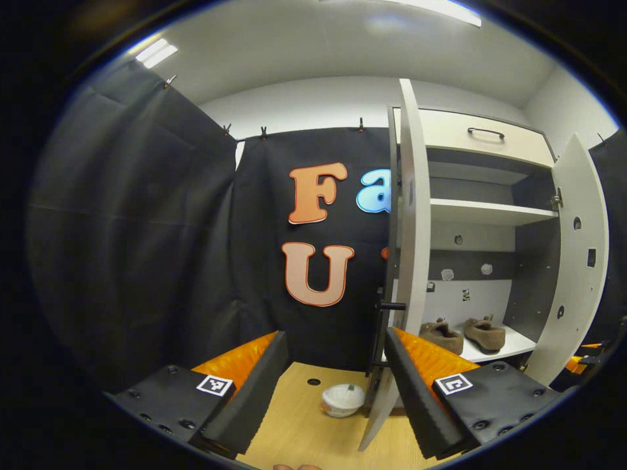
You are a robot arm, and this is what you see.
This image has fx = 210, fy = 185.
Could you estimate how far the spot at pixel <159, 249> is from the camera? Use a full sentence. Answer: The z-distance from the camera to the spot at pixel <159, 249> is 60.5 centimetres.
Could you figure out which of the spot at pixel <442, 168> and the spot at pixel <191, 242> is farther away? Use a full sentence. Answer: Between the spot at pixel <442, 168> and the spot at pixel <191, 242>, the object deeper in the scene is the spot at pixel <191, 242>.
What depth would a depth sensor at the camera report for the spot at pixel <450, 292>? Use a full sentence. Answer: The camera is separated from the spot at pixel <450, 292> by 61.1 centimetres.
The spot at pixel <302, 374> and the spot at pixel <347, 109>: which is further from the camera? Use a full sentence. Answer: As for the spot at pixel <302, 374> and the spot at pixel <347, 109>, the farther away is the spot at pixel <347, 109>.
